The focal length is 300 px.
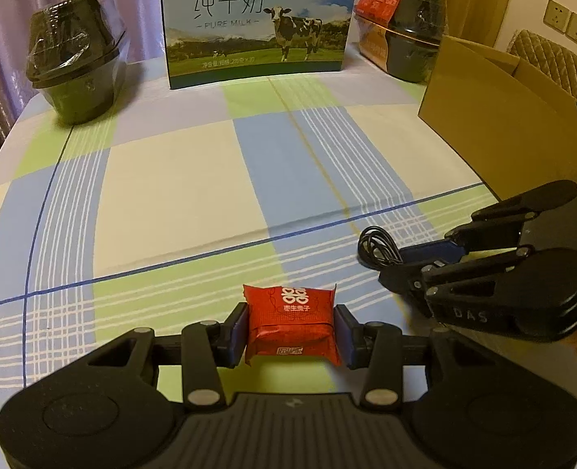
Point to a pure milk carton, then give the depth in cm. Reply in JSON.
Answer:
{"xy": [258, 31], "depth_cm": 35.3}

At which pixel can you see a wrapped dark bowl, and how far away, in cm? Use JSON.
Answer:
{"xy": [75, 55], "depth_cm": 23.9}

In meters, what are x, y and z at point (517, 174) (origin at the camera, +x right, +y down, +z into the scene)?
(0.247, -0.066, 0.256)

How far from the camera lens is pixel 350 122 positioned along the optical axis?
1.158 ft

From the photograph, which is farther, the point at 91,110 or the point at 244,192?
the point at 91,110

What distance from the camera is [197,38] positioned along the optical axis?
332 mm

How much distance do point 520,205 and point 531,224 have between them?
31 millimetres

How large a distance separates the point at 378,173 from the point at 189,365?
0.271 metres

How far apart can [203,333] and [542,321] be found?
0.432 ft

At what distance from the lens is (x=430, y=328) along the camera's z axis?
0.651ft

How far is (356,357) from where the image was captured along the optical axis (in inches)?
3.97

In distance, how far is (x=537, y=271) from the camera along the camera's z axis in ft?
0.340

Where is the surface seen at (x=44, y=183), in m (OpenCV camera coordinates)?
(-0.272, -0.057, 0.255)

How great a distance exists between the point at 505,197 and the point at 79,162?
48.5cm

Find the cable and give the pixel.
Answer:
[376,249]

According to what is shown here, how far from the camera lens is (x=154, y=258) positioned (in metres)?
0.219

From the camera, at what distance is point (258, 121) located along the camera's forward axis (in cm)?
33.7

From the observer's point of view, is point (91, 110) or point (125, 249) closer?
point (125, 249)

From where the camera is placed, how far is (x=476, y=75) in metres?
0.264

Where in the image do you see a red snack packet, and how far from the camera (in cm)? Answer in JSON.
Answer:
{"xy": [290, 324], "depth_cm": 13.9}

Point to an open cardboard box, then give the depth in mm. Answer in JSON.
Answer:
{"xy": [498, 108], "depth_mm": 252}

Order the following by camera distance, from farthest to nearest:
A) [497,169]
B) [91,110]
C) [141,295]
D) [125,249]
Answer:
[91,110], [497,169], [125,249], [141,295]
